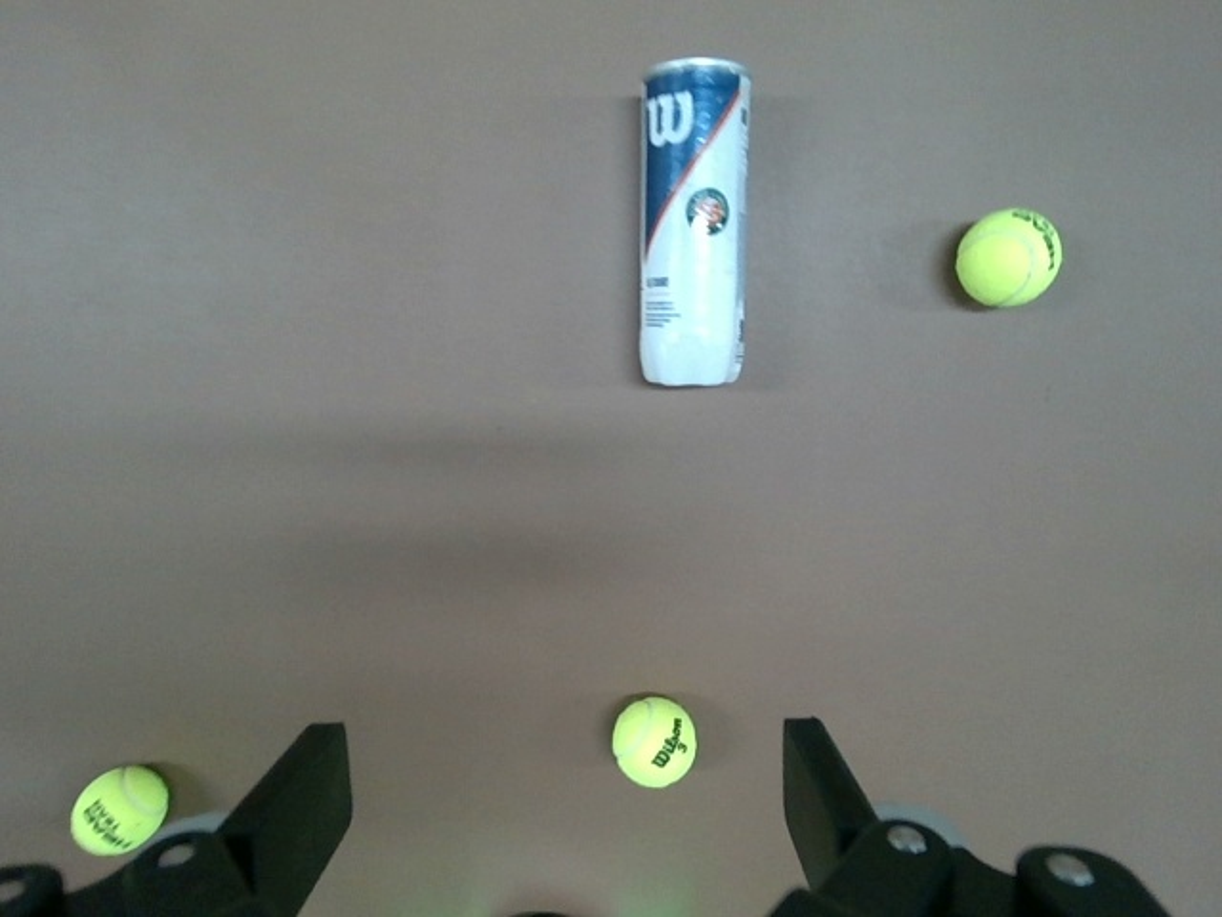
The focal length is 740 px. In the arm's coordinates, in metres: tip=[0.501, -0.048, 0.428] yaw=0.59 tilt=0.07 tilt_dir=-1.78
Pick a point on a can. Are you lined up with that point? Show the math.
Can: at (697, 96)
Where the gripper would land: (625, 445)
Offset right in the picture ~ 0.051 m
Offset up in the picture ~ 0.238 m
Picture right, in the arm's axes = (cos(yaw), sin(yaw)) = (cos(0.59), sin(0.59)) = (0.831, 0.556)
Picture up, in the arm's axes = (-sin(yaw), cos(yaw)) = (-0.556, 0.831)
Move = offset right * picture right + offset up * picture up = 0.051 * (0.831, 0.556) + 0.238 * (-0.556, 0.831) = (-0.090, 0.226) m
New position = tip + move = (0.501, -0.048) + (-0.090, 0.226) = (0.411, 0.178) m
Distance to move = sqrt((-0.090)**2 + 0.226**2) = 0.243 m
Lined up (within 0.02 m)? 0.243 >= 0.02, so no
